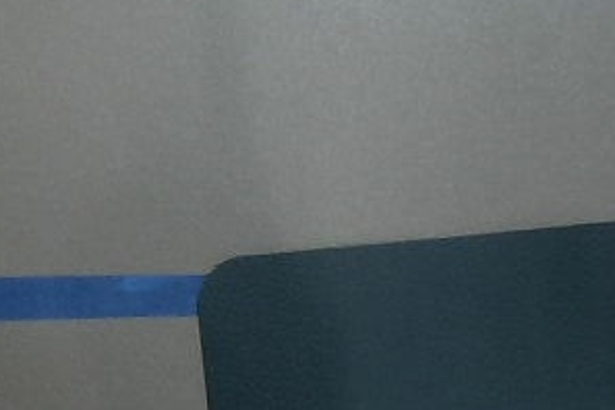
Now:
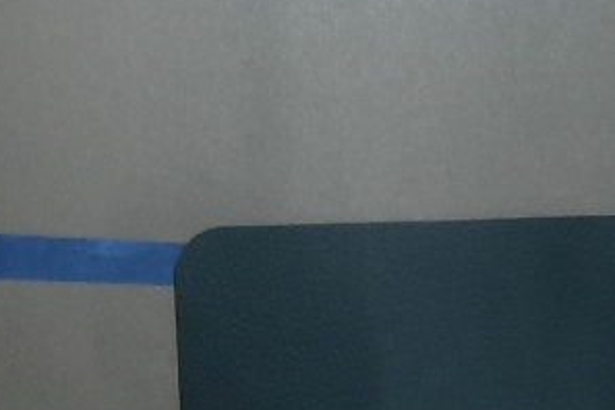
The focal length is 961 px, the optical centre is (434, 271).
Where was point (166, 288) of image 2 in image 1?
[191, 319]
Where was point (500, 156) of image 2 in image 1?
[505, 170]
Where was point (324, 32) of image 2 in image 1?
[329, 59]
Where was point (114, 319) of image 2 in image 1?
[143, 352]
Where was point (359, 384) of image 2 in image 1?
[380, 399]
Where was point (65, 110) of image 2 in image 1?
[84, 152]
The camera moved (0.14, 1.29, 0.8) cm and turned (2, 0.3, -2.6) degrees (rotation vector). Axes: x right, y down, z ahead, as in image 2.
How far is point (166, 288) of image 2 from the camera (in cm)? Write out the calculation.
In image 1: (191, 319)
Lens distortion: small
Without the rotation = (191, 319) rotated by (-2, -0.3, 2.6) degrees = (182, 342)
Parallax in y = 342 − 288 = 54 px
Pixels from centre = 342 − 271 = 71 px
Depth = (focal length × move down − pixels from centre × move ahead) / parallax = (961 × 1.29 − 71 × 0.8) / 54 = (1239.69 − 56.8) / 54 = 1182.89 / 54 = 21.9 cm
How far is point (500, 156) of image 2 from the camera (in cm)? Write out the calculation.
In image 1: (505, 170)
Lens distortion: small
Without the rotation = (505, 170) rotated by (-2, -0.3, 2.6) degrees = (503, 207)
Parallax in y = 207 − 156 = 51 px
Pixels from centre = 207 − 271 = -64 px
Depth = (focal length × move down − pixels from centre × move ahead) / parallax = (961 × 1.29 − (-64) × 0.8) / 51 = (1239.69 − (-51.2)) / 51 = 1290.89 / 51 = 25.3 cm
